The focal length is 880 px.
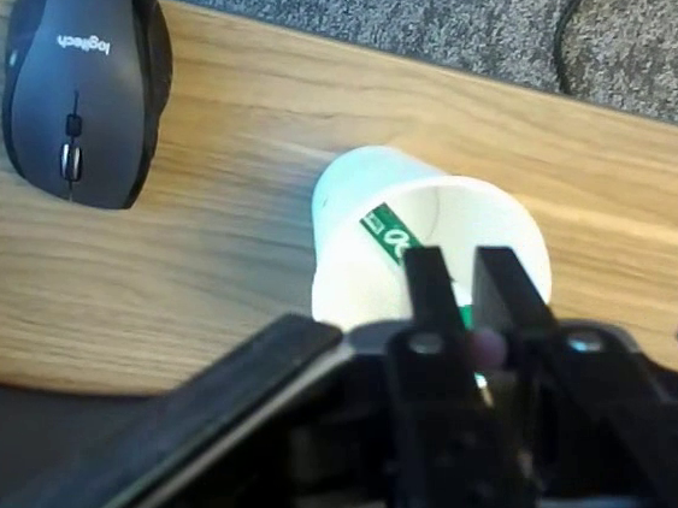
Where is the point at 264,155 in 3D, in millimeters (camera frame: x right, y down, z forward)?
(-35, -45, 404)

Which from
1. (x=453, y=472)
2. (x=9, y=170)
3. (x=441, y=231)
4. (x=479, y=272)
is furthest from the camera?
(x=9, y=170)

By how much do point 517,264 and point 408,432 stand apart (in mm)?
65

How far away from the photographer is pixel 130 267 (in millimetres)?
412

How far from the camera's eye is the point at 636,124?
43.0 centimetres

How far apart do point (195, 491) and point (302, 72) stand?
31.5cm

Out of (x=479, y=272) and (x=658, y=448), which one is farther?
(x=479, y=272)

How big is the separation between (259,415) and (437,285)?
0.052m

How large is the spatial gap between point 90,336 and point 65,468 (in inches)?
13.10

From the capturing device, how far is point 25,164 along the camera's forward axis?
36.6cm

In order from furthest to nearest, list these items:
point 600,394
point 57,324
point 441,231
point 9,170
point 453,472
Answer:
point 57,324 → point 9,170 → point 441,231 → point 600,394 → point 453,472

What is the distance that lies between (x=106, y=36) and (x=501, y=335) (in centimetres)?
24.2

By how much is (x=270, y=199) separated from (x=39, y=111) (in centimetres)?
11.3

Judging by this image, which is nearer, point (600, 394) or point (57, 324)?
point (600, 394)

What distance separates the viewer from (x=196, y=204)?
40.6cm

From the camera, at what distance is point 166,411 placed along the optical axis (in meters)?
0.111

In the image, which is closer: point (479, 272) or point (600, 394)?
point (600, 394)

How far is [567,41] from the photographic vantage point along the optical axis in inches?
46.23

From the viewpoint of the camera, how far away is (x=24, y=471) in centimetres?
41.4

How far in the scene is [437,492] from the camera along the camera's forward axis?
0.298 ft

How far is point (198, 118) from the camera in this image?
394 mm

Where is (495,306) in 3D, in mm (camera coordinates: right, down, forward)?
(27, 9, 156)

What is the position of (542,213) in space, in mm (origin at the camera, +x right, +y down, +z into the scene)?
(99, -20, 435)
